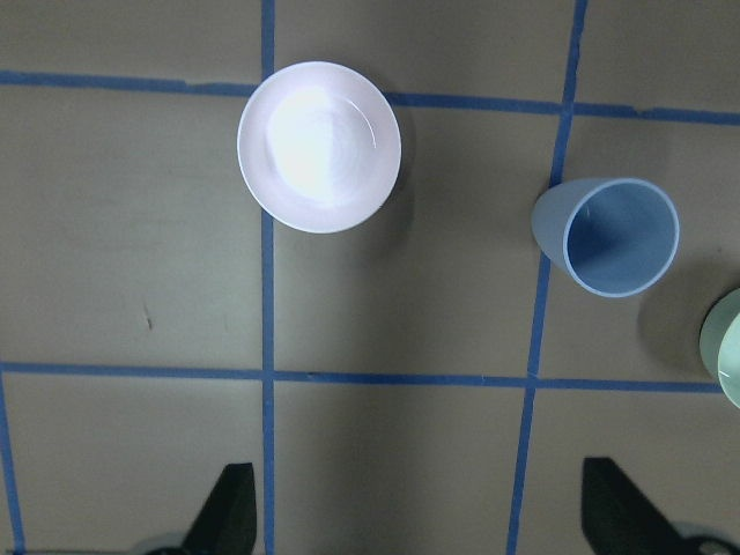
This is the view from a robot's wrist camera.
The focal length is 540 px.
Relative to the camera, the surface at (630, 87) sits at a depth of 42.8 centimeters.
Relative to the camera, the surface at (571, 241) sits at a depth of 46.3 centimeters.
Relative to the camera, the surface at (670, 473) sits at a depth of 53.1 centimeters.
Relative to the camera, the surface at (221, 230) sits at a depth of 45.0 centimeters.
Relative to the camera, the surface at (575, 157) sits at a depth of 44.3 centimeters.
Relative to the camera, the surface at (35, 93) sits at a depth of 41.4 centimeters.
